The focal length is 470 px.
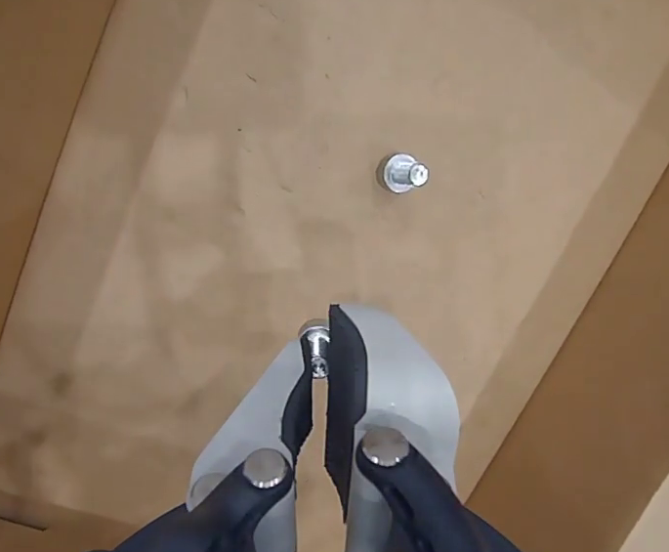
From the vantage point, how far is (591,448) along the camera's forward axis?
173 mm

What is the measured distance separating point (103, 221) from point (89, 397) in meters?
0.06

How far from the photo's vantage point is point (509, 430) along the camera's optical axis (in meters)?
0.21

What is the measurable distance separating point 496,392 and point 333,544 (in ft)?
0.33

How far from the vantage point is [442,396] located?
0.10 meters

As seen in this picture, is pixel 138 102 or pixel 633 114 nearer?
pixel 138 102

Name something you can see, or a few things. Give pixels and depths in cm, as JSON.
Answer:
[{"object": "small silver bolt", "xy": [314, 332], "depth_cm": 12.5}]

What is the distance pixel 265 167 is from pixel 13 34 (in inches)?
3.12

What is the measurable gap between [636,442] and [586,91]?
131 mm

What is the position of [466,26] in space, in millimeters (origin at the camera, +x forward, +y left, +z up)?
(164, -44, 83)

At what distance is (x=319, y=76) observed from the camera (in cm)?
15.7

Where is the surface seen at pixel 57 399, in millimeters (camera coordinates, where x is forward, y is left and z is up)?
(160, 99, -45)

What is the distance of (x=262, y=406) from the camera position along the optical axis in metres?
0.10

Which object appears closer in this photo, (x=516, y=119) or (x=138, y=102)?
(x=138, y=102)

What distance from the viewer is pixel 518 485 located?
19.3 centimetres

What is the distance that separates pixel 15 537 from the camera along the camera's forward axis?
15.6cm

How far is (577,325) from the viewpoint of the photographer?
0.20 metres
